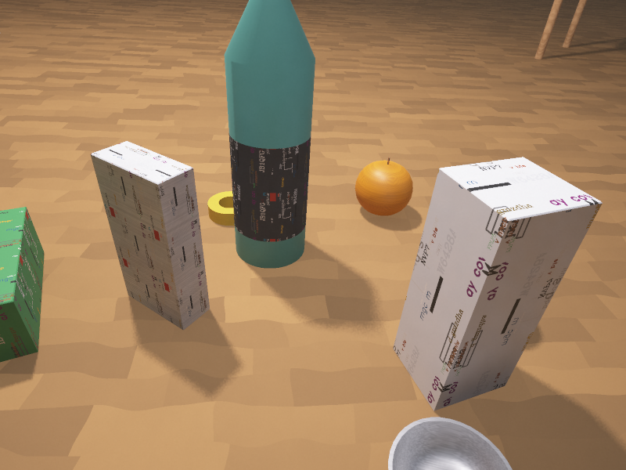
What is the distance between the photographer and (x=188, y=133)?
32.51 inches

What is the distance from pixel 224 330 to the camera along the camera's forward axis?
1.389 feet

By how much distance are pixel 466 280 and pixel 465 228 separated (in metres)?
0.037

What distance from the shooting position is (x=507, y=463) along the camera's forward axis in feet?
0.996

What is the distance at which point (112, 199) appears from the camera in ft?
1.229

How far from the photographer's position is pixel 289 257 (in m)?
0.507

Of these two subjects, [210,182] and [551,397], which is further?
[210,182]

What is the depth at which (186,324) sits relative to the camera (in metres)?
0.420

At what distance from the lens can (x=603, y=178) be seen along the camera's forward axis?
76.7 centimetres

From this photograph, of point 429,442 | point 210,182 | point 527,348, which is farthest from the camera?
point 210,182

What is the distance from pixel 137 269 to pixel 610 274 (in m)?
0.568

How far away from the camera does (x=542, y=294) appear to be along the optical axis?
1.033ft

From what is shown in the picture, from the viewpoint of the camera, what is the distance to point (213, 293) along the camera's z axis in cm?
46.6

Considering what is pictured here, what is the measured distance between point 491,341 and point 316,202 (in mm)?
364

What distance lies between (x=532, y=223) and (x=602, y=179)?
2.125 ft

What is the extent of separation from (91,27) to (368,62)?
1.083m

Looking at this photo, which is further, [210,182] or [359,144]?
[359,144]

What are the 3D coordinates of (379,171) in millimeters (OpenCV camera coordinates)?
(91, -87, 576)

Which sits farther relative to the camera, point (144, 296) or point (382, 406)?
point (144, 296)

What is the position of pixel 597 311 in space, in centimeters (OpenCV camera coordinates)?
(32.5, 8.7, 47.8)

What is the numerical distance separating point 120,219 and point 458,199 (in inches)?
11.59

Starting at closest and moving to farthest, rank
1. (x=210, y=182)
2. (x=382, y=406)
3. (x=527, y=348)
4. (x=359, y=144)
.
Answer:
(x=382, y=406)
(x=527, y=348)
(x=210, y=182)
(x=359, y=144)

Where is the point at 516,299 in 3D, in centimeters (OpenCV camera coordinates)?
(14.8, 4.7, 30.4)
